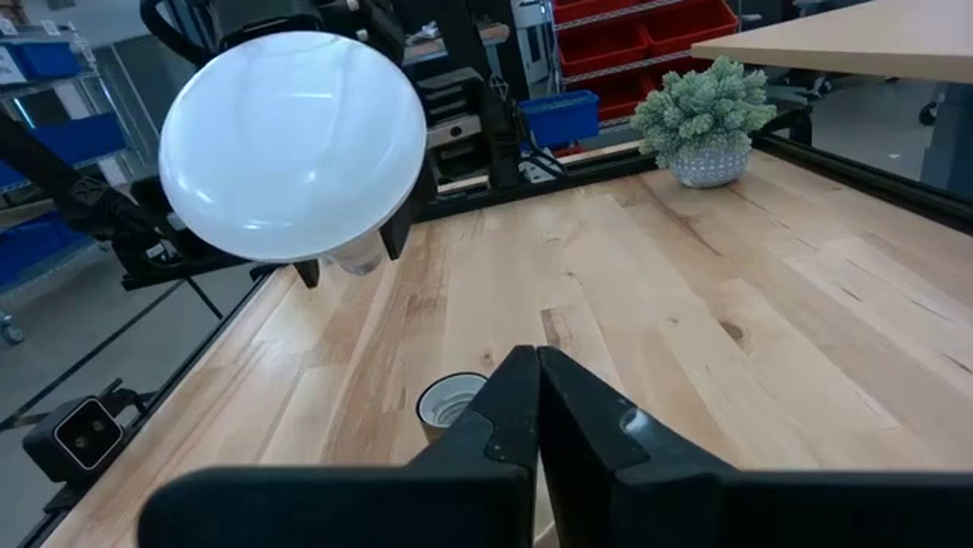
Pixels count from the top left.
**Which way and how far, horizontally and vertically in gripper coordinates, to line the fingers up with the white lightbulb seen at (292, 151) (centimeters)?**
The gripper should go 7.8cm to the left and 3.7cm up.

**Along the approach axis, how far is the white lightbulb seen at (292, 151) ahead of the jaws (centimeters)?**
About 7.7cm, forward only.

